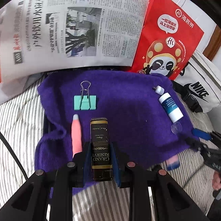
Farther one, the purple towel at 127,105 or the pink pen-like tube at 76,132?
the purple towel

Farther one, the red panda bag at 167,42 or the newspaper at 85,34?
the red panda bag

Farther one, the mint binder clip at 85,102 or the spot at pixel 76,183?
the mint binder clip at 85,102

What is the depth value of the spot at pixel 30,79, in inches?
approximately 7.4 inches

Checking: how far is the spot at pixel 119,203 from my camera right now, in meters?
approximately 0.120 meters

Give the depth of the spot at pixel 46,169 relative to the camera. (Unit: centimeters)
approximately 9.7 centimeters

